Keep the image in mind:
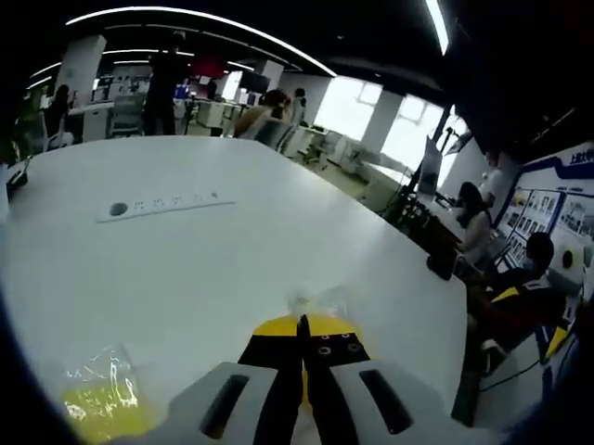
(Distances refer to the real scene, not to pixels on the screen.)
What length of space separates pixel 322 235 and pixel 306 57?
507.7cm

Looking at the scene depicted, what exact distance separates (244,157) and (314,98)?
571.9 cm

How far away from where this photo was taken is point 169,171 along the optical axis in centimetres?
41.5

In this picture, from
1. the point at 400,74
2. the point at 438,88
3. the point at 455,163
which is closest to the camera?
the point at 438,88

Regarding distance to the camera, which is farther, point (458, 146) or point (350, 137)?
point (350, 137)

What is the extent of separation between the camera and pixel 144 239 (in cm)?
22.6

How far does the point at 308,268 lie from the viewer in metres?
0.314

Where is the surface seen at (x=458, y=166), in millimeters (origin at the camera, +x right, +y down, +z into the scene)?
(3441, -1228, 3141)

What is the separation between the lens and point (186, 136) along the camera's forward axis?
2.406ft

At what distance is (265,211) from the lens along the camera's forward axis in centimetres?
41.5

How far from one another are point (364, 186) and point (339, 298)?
170.64 inches

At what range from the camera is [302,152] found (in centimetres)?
459.1

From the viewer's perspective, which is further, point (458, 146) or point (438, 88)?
point (438, 88)

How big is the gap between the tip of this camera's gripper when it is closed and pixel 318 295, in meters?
0.159

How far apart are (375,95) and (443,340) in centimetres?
543.8

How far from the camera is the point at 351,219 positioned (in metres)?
0.544

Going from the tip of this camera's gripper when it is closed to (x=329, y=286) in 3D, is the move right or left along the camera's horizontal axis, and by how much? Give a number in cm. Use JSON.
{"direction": "right", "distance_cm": 4.8}

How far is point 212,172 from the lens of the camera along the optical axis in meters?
0.490

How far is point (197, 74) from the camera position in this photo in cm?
201.6

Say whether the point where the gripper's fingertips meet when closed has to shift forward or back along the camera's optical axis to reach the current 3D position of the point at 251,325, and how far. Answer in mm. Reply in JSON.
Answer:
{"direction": "forward", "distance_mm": 71}

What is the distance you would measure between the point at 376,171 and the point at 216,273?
205.1 centimetres

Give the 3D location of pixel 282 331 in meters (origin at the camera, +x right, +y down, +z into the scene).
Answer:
(-0.009, 0.055, 0.089)

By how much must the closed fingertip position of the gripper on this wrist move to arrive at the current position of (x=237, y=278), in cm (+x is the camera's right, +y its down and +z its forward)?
(-8.2, 2.4, 12.2)

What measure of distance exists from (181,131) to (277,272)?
3372mm

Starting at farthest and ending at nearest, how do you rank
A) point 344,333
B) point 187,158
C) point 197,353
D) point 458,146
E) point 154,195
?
point 458,146, point 187,158, point 154,195, point 197,353, point 344,333

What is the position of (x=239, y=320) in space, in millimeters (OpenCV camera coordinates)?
(-69, 111, 197)

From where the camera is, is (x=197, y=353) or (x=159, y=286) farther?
(x=159, y=286)
